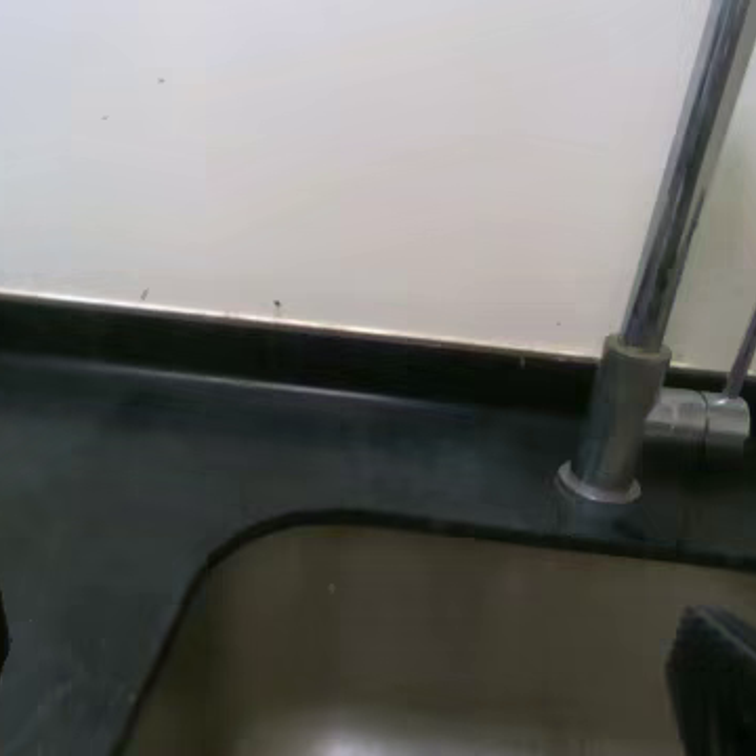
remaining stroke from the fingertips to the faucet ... 271mm
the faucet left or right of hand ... right
